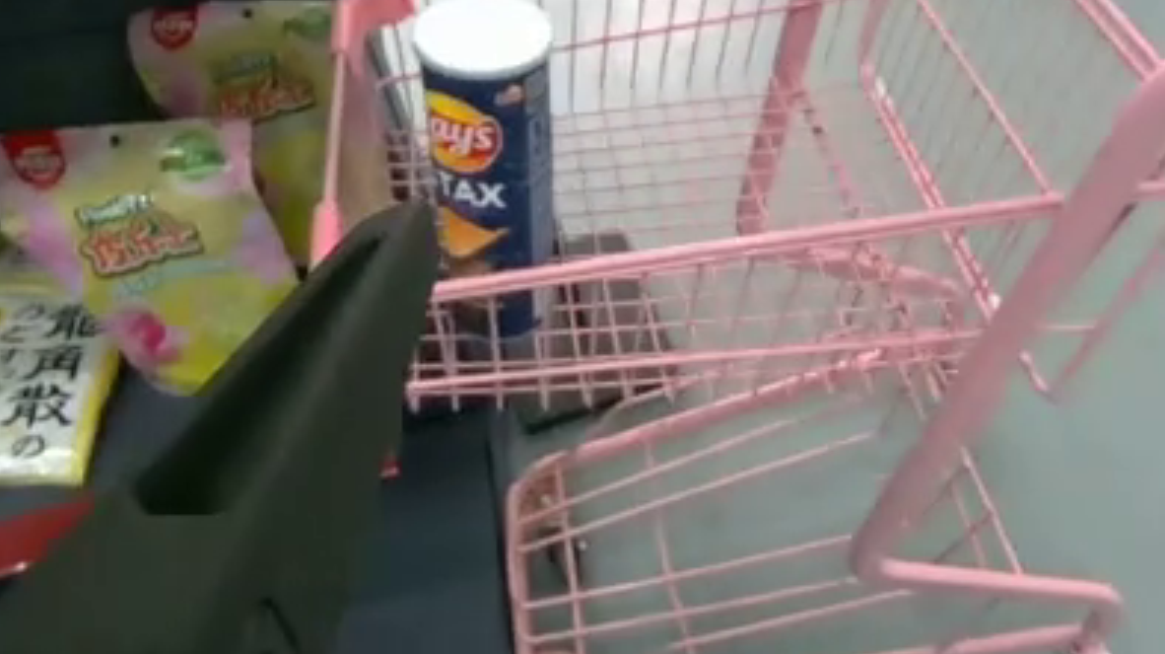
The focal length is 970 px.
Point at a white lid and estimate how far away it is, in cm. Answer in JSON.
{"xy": [480, 31], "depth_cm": 48.0}
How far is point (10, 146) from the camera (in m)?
0.61
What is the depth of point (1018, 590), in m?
0.83
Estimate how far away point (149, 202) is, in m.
0.61
